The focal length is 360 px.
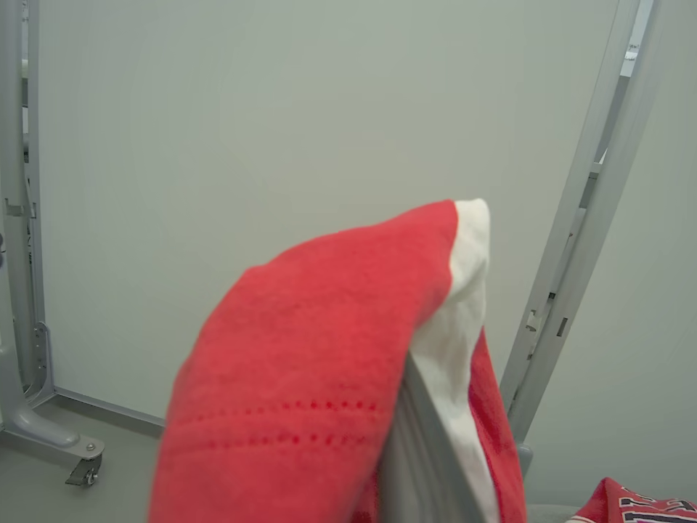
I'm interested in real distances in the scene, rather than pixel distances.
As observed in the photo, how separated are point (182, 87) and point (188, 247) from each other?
0.286 meters

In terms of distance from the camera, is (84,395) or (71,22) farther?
(84,395)

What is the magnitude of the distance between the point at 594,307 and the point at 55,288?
106.4cm

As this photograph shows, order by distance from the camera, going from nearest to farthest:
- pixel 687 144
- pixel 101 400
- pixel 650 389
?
pixel 687 144 → pixel 650 389 → pixel 101 400

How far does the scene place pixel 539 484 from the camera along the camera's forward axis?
69.7 cm

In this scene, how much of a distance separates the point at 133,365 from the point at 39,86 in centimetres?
58.3

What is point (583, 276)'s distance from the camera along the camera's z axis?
1.989 feet

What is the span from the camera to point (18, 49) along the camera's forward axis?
571 millimetres

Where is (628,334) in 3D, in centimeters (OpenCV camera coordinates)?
(48.0, 12.5, 61.4)

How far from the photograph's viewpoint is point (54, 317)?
75.9 centimetres

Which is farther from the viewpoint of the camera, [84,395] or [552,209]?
[84,395]

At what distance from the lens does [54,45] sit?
60.9 cm

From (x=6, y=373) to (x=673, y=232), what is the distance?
1.207m

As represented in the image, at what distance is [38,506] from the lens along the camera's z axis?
24.22 inches

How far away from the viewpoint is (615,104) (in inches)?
21.19

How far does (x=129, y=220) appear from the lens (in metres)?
0.682

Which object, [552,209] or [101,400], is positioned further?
[101,400]

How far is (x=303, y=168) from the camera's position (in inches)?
24.26

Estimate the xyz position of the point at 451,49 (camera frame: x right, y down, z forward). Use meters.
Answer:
(0.158, -0.325, 0.545)

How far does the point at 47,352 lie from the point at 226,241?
1.741 ft

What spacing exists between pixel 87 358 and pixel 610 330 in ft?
3.459

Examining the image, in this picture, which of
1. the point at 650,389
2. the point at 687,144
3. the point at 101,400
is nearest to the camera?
the point at 687,144

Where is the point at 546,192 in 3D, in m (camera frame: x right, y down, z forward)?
(0.321, -0.111, 0.584)
